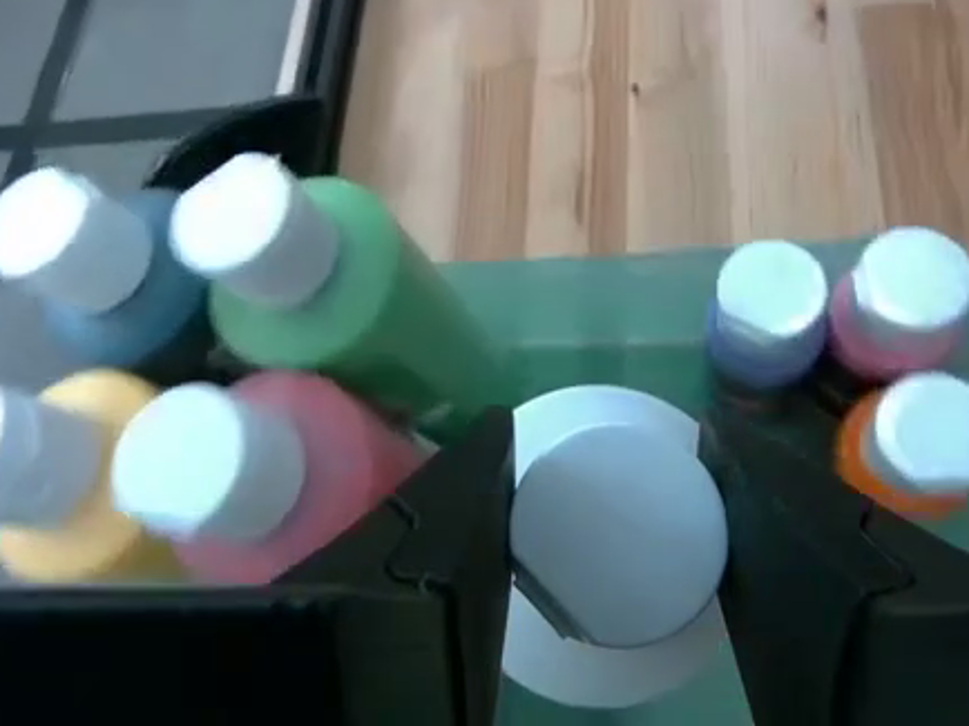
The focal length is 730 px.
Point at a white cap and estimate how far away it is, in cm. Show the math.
Position in the image: (63, 242)
Opposite edges: (44, 295), (90, 184)
Apparent size = √((90 − 44)² + (295 − 184)²) = 120 px
Actual size ≈ 2.8 cm
Depth = focal length × actual size / apparent size = 730 × 2.8 / 120 = 17.0 cm
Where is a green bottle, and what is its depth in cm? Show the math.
Position in the image: (338, 304)
Opposite edges: (265, 366), (414, 244)
Apparent size = √((414 − 265)² + (366 − 244)²) = 193 px
Actual size ≈ 4.6 cm
Depth = focal length × actual size / apparent size = 730 × 4.6 / 193 = 17.4 cm
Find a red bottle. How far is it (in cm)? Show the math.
Position in the image: (257, 461)
Opposite edges: (168, 537), (337, 388)
Apparent size = √((337 − 168)² + (537 − 388)²) = 225 px
Actual size ≈ 4.5 cm
Depth = focal length × actual size / apparent size = 730 × 4.5 / 225 = 14.6 cm
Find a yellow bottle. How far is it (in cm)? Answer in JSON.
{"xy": [5, 456], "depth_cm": 14.2}
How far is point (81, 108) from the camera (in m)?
1.61
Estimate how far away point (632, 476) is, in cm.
9.3
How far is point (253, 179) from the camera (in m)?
0.15
